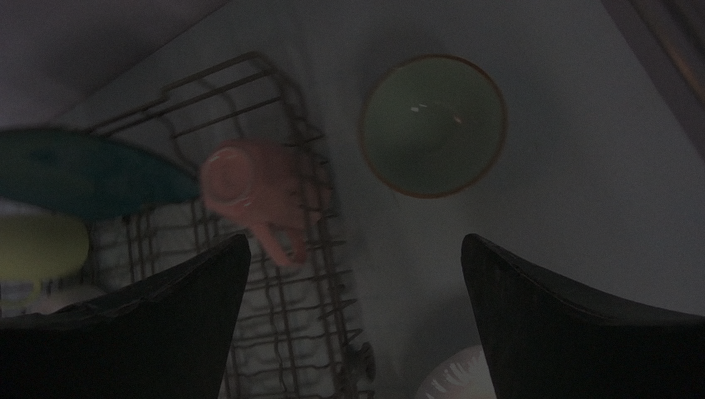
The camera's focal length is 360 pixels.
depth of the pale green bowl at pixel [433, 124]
0.339 meters
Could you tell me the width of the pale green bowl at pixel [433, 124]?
0.121 meters
